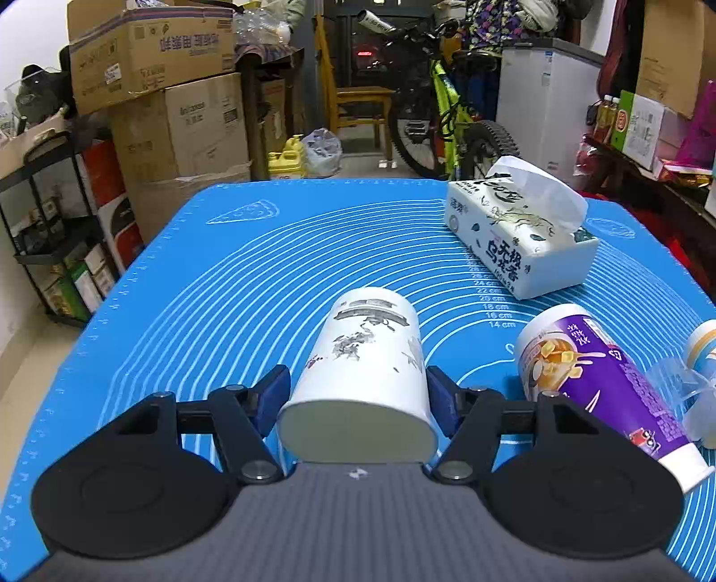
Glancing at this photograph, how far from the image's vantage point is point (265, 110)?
1.181 m

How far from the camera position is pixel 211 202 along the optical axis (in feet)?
1.308

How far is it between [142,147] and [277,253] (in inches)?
28.53

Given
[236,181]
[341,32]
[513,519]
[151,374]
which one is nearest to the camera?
[513,519]

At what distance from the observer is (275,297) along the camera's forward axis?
0.827 ft

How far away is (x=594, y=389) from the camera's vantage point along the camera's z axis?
0.109 metres

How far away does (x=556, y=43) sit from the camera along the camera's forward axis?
0.837 m

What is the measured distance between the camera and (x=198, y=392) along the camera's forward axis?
0.182 m

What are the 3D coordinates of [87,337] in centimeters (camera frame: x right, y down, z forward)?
(-22.8, 3.7, 21.2)

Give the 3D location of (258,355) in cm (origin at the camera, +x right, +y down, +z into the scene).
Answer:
(-6.4, 3.9, 20.7)

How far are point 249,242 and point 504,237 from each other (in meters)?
0.231

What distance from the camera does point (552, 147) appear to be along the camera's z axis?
3.681ft

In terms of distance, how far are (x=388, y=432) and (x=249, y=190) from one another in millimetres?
398

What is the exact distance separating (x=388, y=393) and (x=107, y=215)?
3.430 feet

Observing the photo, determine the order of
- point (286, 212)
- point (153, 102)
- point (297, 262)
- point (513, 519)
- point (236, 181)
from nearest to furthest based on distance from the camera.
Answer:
point (513, 519), point (297, 262), point (286, 212), point (153, 102), point (236, 181)

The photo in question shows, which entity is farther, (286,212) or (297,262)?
(286,212)

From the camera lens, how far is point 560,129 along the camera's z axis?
1.057 m

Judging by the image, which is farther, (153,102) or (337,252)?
(153,102)

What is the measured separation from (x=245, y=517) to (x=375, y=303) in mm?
124

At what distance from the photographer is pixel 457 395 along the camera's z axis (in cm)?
10.4

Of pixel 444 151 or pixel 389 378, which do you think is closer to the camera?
pixel 389 378

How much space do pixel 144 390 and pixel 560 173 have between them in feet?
4.976

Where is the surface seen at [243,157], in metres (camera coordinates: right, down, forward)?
(-0.397, -0.468, 1.036)
